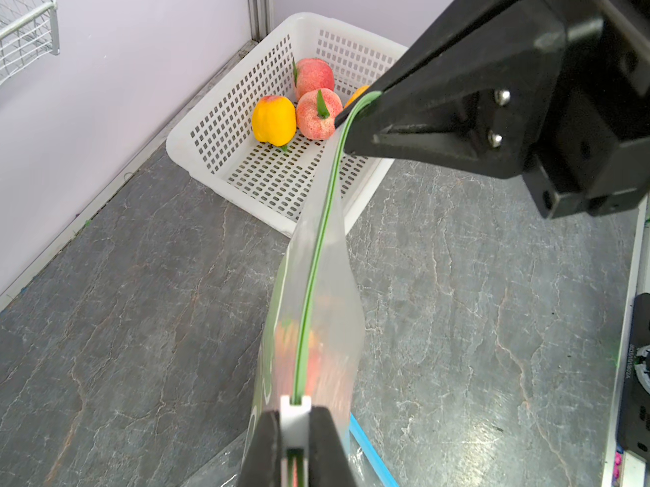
Q1. Out of the white slider located at (295, 413) and the surface at (28, 96), which one is the farther away? Tell me briefly.
A1. The surface at (28, 96) is deeper.

Q2. Out of the surface at (631, 82) and the surface at (122, 408), which one is the farther away? Tell me briefly.
A2. The surface at (122, 408) is deeper.

Q3. Out of the surface at (619, 98) and the white basket located at (218, 124), which one is the farther away? Tell me briefly.
A3. The white basket located at (218, 124) is deeper.

Q4. Out of the surface at (345, 49) and the surface at (432, 354), which one is the farther away? Tell me briefly.
A4. The surface at (345, 49) is deeper.

Q5. camera to the surface at (58, 235) distance pls
Measure in cm. Tell me briefly.
A5. About 45.7 centimeters from the camera.

Q6. Calculate the distance from the white basket located at (218, 124) to the white slider located at (295, 413). Measure in cm. Tell me briefly.
A6. 46.2 centimeters

Q7. How much is the distance from the surface at (432, 354) to the surface at (58, 235) in cm? Tell me briefly.
A7. 55.3 centimeters or so.

Q8. What's the length of the vector from the surface at (619, 98) to the surface at (28, 96) in cm? Tell me briefly.
A8. I get 52.7 centimeters.

